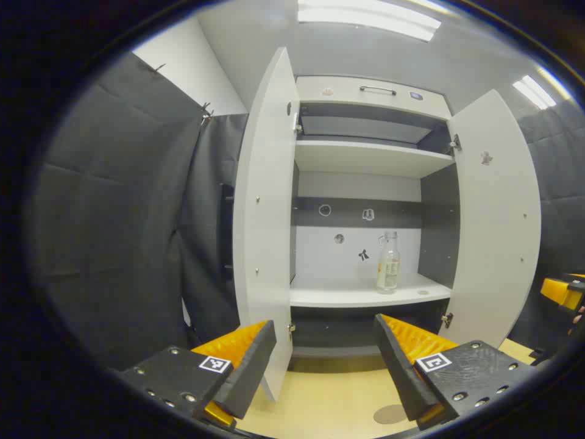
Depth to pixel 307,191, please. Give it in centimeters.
72.2 centimeters
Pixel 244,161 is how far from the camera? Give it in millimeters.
219 millimeters
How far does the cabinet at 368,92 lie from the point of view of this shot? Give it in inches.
17.2 inches
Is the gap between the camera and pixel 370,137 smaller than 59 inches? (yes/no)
yes
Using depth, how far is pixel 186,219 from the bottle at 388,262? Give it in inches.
39.0 inches
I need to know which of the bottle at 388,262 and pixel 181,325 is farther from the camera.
pixel 181,325
